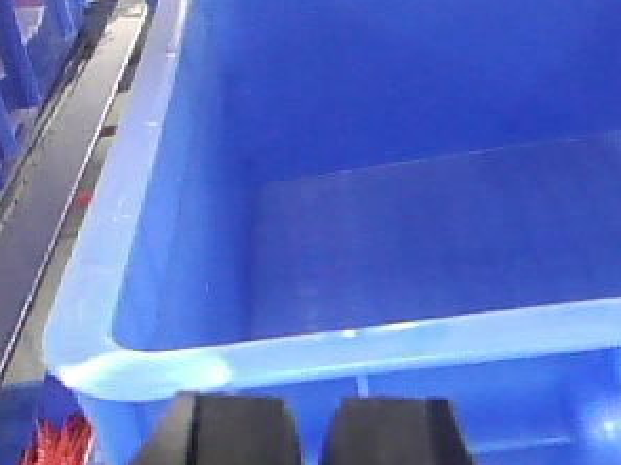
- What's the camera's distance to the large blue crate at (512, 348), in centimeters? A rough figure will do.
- 20 centimeters
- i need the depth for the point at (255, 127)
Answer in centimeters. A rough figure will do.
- 62 centimeters
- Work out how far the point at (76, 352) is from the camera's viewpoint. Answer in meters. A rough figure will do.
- 0.22 meters
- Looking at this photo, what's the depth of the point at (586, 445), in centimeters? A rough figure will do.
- 21 centimeters
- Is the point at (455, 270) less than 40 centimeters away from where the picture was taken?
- nope
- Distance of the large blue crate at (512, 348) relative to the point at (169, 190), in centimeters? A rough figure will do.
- 17 centimeters
